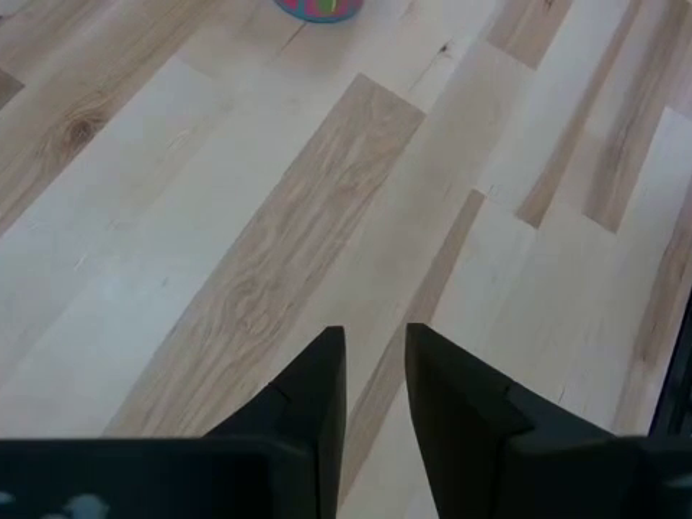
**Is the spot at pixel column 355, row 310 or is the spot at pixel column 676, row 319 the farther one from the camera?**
the spot at pixel column 676, row 319

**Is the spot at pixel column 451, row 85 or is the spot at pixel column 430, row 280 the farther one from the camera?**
the spot at pixel column 451, row 85

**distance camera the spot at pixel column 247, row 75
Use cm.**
roughly 25.4 centimetres

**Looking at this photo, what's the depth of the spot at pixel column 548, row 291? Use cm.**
roughly 25.4 centimetres

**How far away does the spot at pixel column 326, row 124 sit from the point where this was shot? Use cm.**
roughly 25.6 centimetres

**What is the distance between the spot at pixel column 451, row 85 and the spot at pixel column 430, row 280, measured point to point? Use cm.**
roughly 12.3 centimetres

